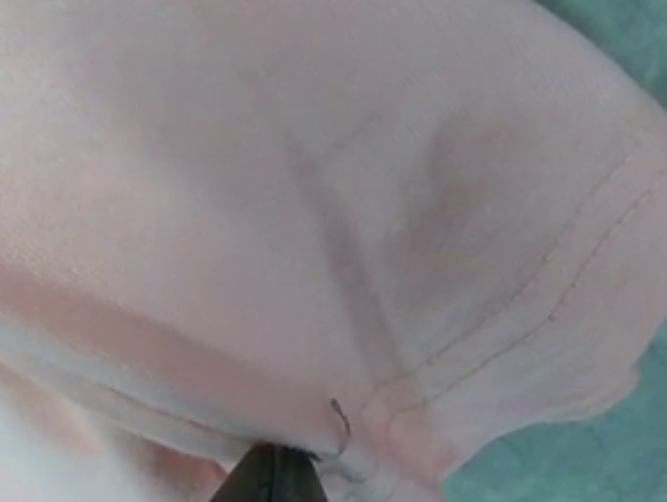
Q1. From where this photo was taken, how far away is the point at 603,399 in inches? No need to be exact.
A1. The depth is 5 inches.

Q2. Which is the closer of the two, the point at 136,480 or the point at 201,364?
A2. The point at 201,364, it seems.

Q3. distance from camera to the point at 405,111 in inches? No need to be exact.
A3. Roughly 4 inches.

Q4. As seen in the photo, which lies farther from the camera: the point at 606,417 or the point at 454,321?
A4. The more distant is the point at 606,417.

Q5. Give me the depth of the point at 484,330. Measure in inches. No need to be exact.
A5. Approximately 5 inches.

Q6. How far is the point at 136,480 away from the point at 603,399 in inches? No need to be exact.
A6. About 3 inches, straight-line.

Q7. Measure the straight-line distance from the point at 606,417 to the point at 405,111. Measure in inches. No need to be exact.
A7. Estimated: 4 inches.

